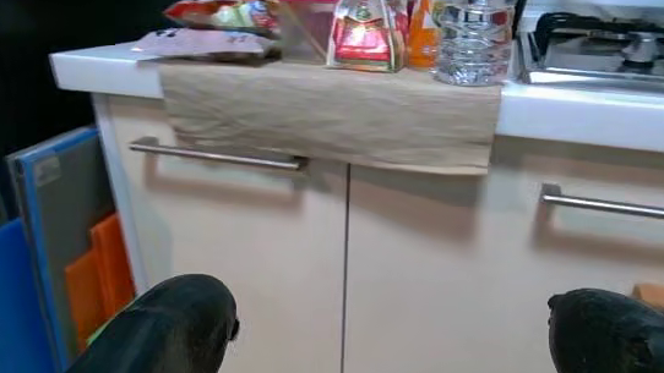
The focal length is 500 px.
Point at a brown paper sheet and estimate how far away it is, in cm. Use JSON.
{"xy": [325, 113], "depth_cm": 48.2}
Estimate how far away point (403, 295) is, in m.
0.571
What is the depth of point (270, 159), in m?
0.523
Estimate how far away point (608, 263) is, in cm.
47.5
